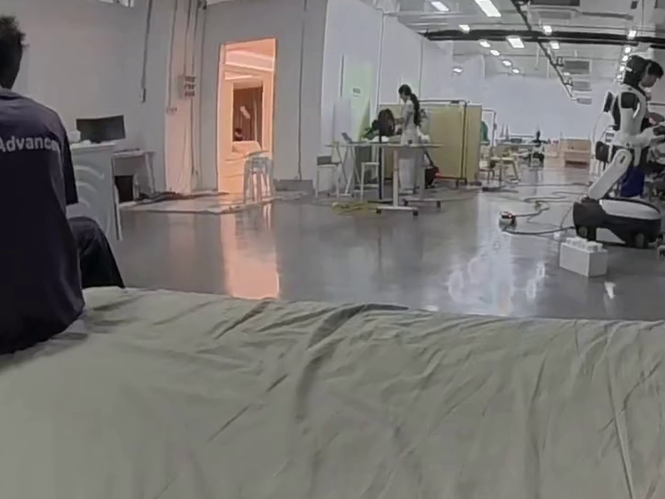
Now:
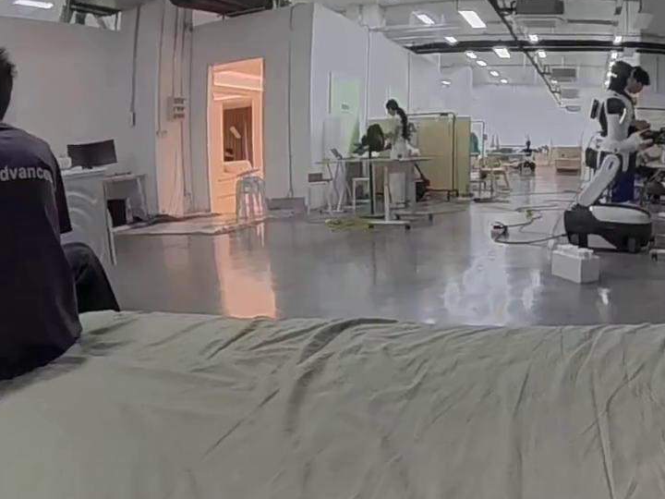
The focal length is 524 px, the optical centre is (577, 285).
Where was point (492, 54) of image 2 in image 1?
[506, 44]
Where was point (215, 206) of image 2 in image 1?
[223, 185]
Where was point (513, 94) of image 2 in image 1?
[524, 84]
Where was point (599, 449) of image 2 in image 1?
[618, 448]
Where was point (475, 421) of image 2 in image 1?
[490, 415]
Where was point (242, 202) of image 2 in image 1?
[250, 183]
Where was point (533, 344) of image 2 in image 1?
[547, 337]
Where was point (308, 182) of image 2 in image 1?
[317, 165]
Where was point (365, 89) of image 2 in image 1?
[377, 73]
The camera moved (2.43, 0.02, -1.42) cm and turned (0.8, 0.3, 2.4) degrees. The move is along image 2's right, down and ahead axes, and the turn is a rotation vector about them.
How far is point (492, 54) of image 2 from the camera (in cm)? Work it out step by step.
In image 1: (506, 44)
Lens distortion: too large to triangulate
Estimated depth ≈ 677.1 cm
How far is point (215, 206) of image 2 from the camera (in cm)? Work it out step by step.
In image 1: (223, 185)
Lens distortion: too large to triangulate
Estimated depth ≈ 608.4 cm
